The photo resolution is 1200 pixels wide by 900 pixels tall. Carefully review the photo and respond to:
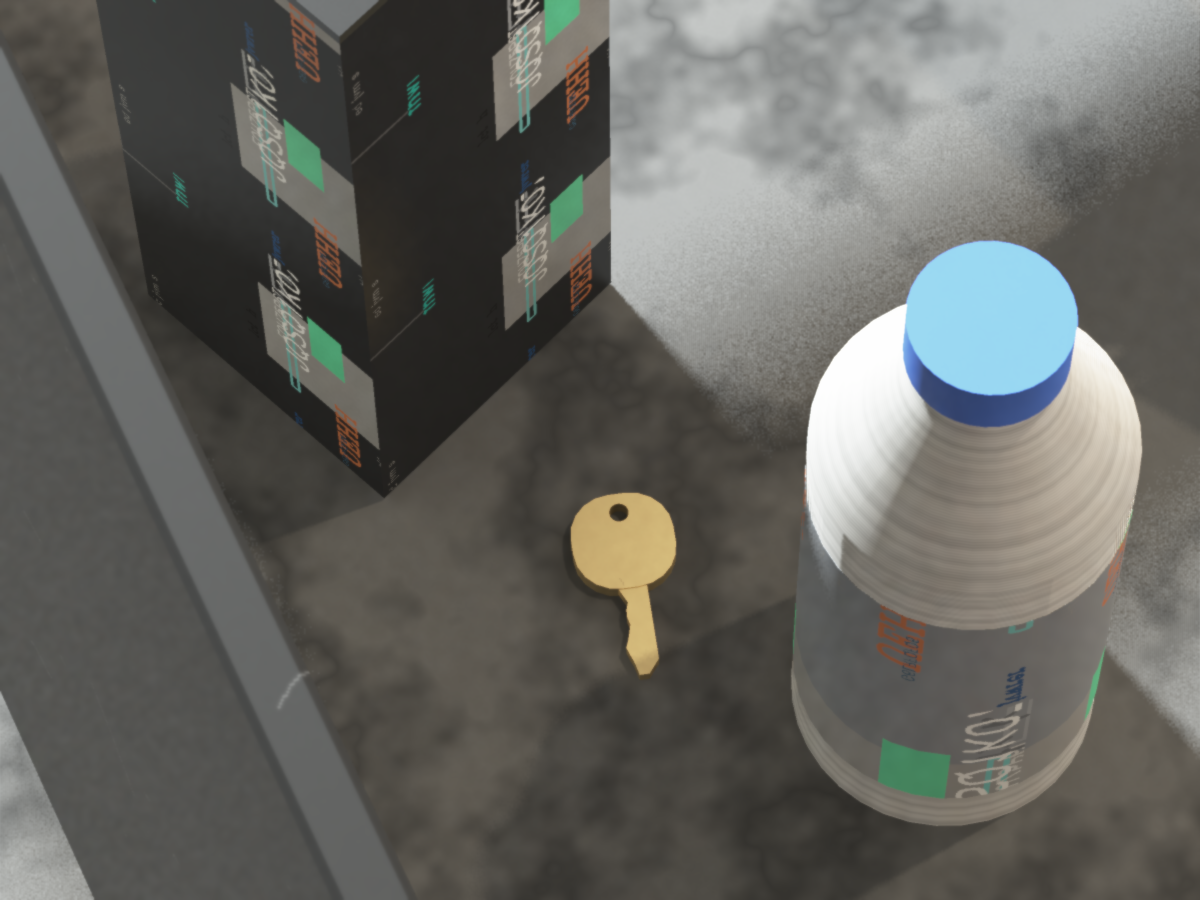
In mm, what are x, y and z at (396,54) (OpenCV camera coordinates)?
(-36, -70, 959)

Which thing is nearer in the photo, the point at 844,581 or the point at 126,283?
the point at 844,581

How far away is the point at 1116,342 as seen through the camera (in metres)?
1.121

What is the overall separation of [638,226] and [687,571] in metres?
0.080

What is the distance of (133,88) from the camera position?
1037 mm

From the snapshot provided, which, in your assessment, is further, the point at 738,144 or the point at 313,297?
the point at 738,144

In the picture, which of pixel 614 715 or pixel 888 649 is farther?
pixel 614 715

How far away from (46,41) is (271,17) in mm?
210

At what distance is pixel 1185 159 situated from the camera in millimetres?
1140

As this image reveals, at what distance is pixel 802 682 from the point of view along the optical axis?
3.488 feet

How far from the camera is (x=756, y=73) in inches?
45.25

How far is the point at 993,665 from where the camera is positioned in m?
1.003

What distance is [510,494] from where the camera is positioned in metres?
1.107

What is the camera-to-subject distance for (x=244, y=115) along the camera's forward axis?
3.282 ft

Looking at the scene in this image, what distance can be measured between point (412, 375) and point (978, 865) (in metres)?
0.149

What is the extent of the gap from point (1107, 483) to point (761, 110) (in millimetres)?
198

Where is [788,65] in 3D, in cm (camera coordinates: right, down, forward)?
(4.0, -8.2, 115.0)

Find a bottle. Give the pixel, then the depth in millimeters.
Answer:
[961,541], 965 millimeters
